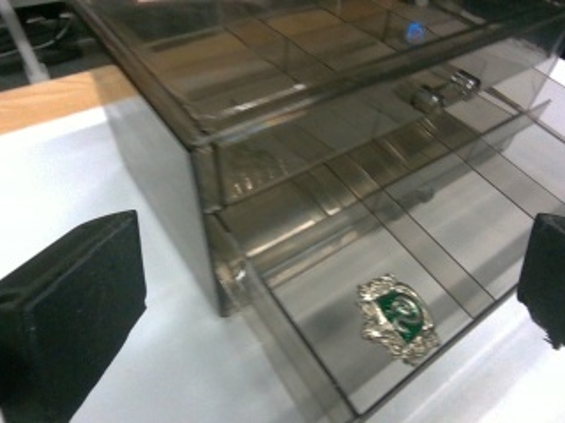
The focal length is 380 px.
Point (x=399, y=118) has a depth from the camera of 0.163 metres.
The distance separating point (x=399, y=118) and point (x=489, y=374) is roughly 0.123 metres.
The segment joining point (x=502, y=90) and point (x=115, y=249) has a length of 0.211 metres.
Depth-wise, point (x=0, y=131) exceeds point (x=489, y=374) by 0.130 metres.
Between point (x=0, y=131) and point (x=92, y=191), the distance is 0.129 metres.
